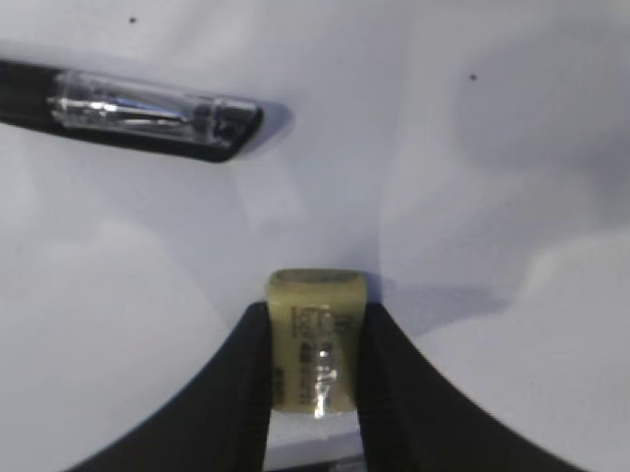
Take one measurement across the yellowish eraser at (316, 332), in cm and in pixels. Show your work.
True size: about 3.5 cm
Endpoints: (316, 268), (316, 418)
Size in pixels = 418 - 268 = 150 px
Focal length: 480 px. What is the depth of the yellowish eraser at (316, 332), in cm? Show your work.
Distance = focal length * true size / size in pixels = 480 * 3.5 / 150 = 11.2 cm
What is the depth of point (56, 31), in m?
0.092
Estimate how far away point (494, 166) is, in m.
0.103
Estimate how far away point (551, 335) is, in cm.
12.1
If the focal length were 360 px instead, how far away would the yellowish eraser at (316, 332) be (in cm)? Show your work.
Distance = focal length * true size / size in pixels = 360 * 3.5 / 150 = 8.4 cm
